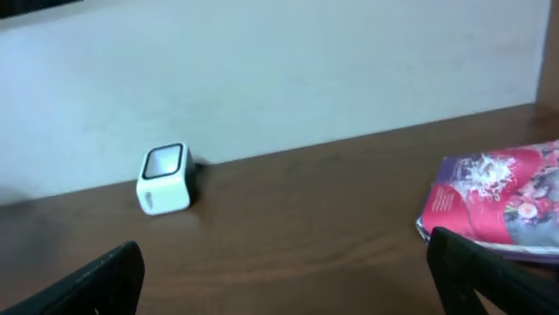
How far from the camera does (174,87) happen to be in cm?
57.5

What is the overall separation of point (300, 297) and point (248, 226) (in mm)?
151

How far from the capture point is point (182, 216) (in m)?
0.49

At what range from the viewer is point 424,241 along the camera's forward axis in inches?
13.44

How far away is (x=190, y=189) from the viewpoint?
0.52 m

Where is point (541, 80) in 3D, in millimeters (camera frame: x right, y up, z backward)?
(555, 160, -590)

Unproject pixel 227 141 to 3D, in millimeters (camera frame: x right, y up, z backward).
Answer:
(-109, 33, -628)

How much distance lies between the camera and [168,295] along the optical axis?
0.34 metres

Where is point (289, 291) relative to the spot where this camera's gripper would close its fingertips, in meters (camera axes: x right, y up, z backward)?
(0.014, -0.117, -0.222)

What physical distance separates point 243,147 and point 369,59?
1.052 ft

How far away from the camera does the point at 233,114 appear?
601 mm

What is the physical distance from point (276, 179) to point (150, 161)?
0.783ft

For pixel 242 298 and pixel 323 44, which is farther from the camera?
pixel 323 44

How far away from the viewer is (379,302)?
0.936 ft

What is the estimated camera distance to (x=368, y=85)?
58.2 cm

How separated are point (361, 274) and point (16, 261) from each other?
21.63 inches

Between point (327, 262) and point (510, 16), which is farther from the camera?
point (510, 16)

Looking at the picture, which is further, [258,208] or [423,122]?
[423,122]

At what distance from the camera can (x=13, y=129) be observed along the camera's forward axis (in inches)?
23.95

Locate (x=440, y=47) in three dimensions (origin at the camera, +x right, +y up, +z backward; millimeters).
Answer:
(324, 215, -557)

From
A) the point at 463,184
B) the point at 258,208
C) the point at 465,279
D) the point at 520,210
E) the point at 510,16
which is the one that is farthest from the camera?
the point at 510,16

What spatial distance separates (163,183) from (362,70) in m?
0.43

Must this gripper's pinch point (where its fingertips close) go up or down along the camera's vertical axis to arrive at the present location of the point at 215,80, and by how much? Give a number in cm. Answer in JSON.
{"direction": "up", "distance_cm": 18.8}

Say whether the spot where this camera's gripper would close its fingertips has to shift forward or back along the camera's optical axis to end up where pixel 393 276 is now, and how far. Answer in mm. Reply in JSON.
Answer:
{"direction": "forward", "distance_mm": 214}

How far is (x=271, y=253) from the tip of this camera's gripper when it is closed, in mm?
294

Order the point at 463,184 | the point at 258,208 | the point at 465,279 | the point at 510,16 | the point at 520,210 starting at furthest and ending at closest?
1. the point at 510,16
2. the point at 258,208
3. the point at 463,184
4. the point at 520,210
5. the point at 465,279

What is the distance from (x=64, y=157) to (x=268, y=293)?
1.936ft
